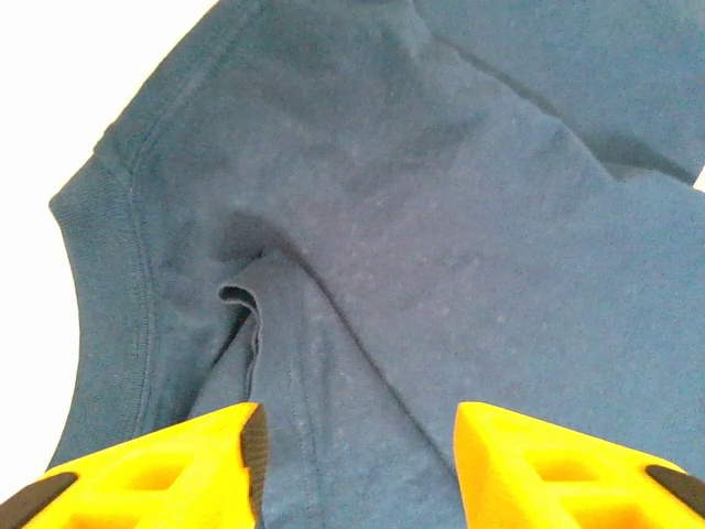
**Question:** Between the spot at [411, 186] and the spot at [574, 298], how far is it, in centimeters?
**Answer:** 10.6cm

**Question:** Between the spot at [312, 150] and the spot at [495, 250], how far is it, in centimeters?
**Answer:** 9.5cm

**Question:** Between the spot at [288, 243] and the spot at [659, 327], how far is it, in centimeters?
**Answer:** 21.2cm

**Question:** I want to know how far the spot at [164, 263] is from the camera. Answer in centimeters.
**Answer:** 15.7cm

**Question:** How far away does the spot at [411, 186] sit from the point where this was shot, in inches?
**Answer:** 7.3in

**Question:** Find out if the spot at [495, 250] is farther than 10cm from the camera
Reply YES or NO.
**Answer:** YES

